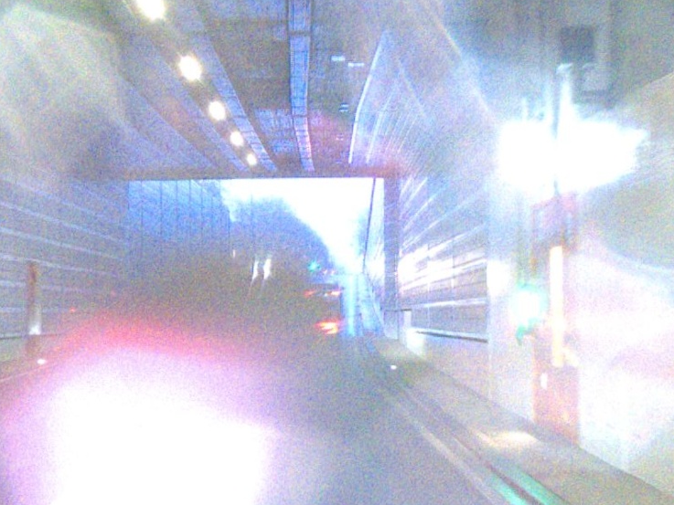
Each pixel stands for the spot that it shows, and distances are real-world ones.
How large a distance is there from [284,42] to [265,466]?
11130 millimetres

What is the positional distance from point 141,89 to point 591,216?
48.0 feet

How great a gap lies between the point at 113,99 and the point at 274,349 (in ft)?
21.2

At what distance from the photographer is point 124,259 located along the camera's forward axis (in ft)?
148

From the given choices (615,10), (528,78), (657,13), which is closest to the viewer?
(657,13)

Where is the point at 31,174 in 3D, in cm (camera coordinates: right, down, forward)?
(-658, -160, 3190)

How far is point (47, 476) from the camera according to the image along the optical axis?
11.8 meters

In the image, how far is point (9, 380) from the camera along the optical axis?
24169 millimetres

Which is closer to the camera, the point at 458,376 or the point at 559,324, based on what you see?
the point at 559,324

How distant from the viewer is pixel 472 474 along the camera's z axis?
39.6ft

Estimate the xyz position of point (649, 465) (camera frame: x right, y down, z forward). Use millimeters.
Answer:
(2535, 1648, 11947)

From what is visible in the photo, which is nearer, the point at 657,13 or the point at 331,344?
the point at 657,13

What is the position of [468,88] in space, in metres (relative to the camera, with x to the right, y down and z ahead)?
(2.09, -2.49, 23.56)

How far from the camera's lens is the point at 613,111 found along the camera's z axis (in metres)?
12.9

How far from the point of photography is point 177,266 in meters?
60.8

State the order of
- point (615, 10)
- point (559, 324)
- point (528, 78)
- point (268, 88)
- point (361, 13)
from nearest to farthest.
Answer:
point (615, 10)
point (559, 324)
point (528, 78)
point (361, 13)
point (268, 88)

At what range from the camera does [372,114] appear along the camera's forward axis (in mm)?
31772

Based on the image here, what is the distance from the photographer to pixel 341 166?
46.3 meters

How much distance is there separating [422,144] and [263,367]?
9741 mm

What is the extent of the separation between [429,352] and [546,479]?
20.1m

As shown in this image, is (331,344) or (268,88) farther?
(268,88)

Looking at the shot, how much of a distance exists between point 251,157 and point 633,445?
30622mm

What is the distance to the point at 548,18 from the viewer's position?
16.2 meters
